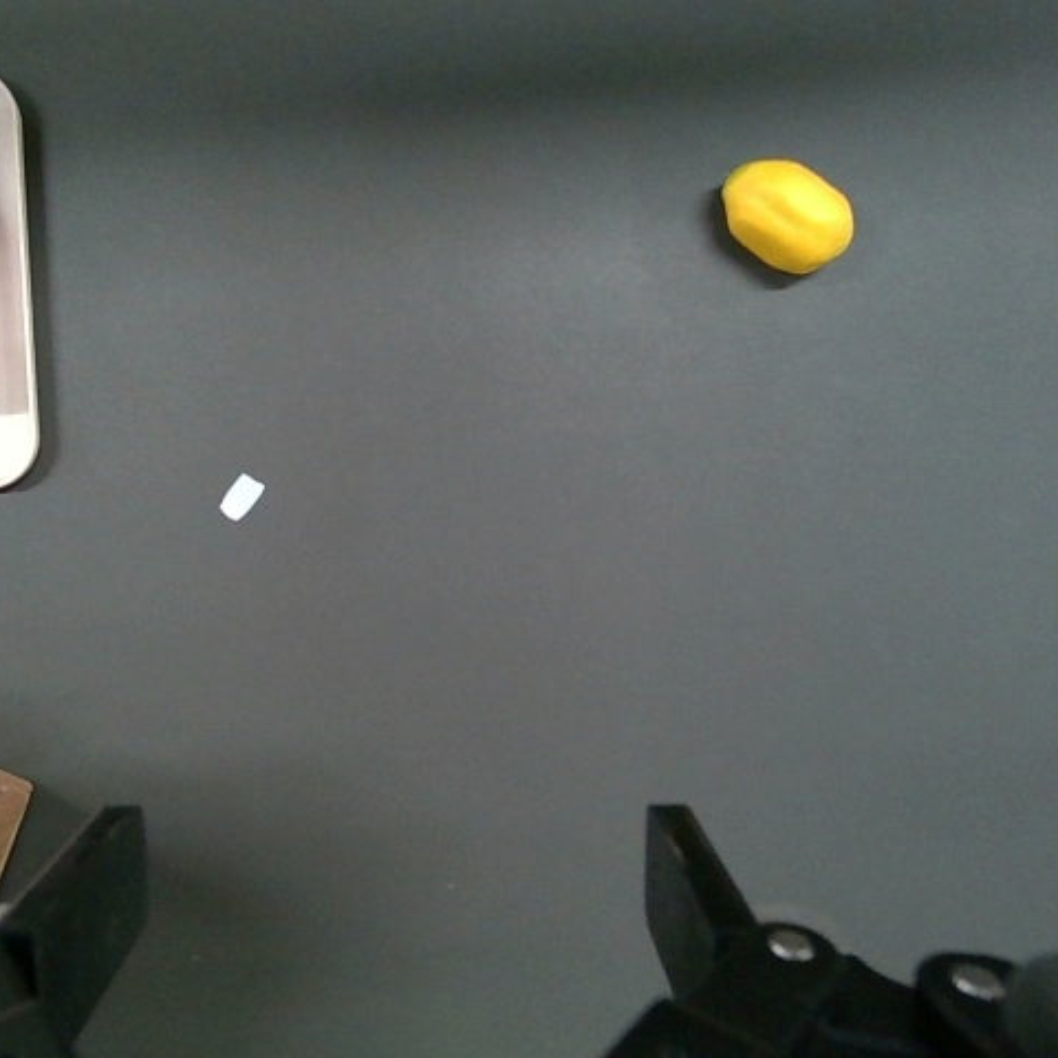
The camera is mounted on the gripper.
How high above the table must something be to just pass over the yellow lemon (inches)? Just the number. 2.0
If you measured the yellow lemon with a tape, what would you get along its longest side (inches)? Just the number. 3.2
